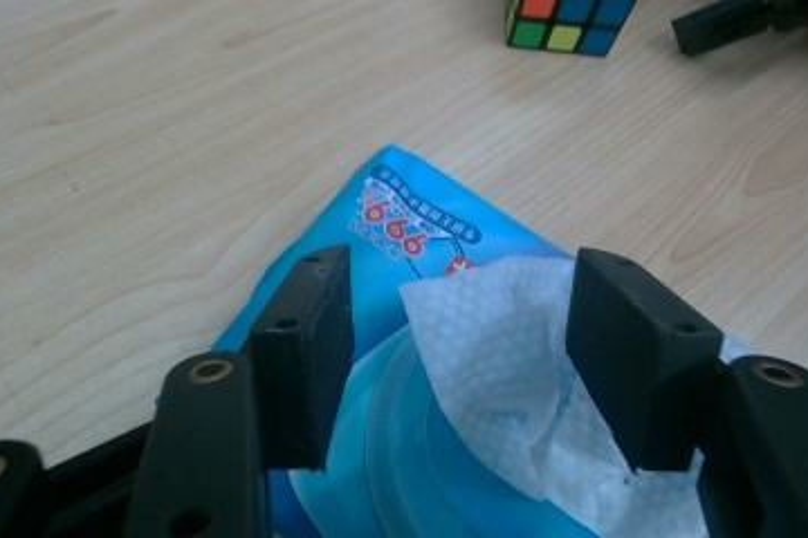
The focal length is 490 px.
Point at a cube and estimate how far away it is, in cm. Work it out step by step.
Location: (551, 25)
Endpoints: (508, 28), (620, 28)
Span in pixels = 620 - 508 = 112 px
Real span: about 5.7 cm
Distance = focal length * real span / span in pixels = 490 * 5.7 / 112 = 24.9 cm
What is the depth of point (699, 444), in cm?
7.5
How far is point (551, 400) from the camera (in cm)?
11.3
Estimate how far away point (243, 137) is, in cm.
23.1
